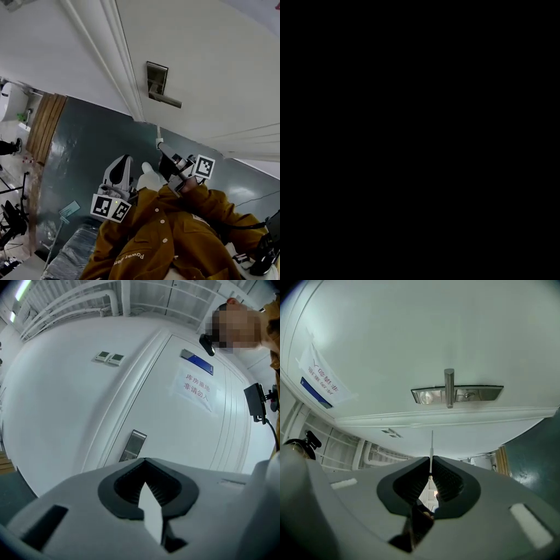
How far does the white door at (x=437, y=341) lie from the point of view of this shot? -> about 0.121 m
Quick one: depth of point (x=490, y=466)? -> about 1.541 m
depth of point (x=446, y=411) -> about 0.324 m
What's the depth of point (x=472, y=350) in this frame? -> about 0.118 m
What's the distance to point (x=474, y=347) from the camera position? -> about 0.113 m
does point (x=397, y=367) sit further than 0.4 m away from the lens
True or false? -> false
